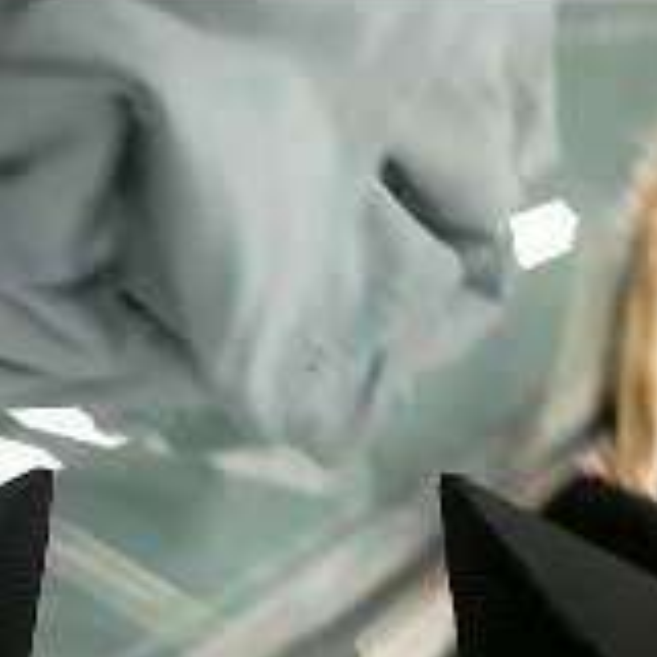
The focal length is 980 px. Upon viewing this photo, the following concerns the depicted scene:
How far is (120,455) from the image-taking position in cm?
31.5

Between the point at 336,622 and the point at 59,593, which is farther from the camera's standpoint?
the point at 336,622

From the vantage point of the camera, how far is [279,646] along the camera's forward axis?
0.430 meters

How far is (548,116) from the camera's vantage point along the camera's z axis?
0.487m

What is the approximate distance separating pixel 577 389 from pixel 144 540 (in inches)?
15.71

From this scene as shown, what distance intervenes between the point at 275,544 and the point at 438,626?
0.679 feet

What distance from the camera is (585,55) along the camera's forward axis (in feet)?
1.707

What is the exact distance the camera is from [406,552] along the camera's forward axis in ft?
1.681

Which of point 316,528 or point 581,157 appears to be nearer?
point 316,528

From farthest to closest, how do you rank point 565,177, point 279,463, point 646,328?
1. point 646,328
2. point 565,177
3. point 279,463

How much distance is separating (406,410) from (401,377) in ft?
0.070

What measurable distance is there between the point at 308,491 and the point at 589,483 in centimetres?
33.5

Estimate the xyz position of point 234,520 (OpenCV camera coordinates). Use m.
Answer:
(-0.036, 0.075, 0.379)

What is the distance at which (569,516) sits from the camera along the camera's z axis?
67.3cm

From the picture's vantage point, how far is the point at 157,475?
0.333 metres

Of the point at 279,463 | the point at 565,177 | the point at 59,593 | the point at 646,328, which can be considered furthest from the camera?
the point at 646,328

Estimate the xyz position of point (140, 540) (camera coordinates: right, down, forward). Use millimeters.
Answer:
(-65, 74, 334)

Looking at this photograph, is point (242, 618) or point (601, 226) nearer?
point (242, 618)

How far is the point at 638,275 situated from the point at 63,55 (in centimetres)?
57.8

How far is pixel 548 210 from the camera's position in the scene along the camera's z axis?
0.540 m

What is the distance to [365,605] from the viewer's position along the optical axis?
49.1cm

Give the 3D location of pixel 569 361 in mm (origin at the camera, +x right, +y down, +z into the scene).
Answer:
(152, 21, 632)

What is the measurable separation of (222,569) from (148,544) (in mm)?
50
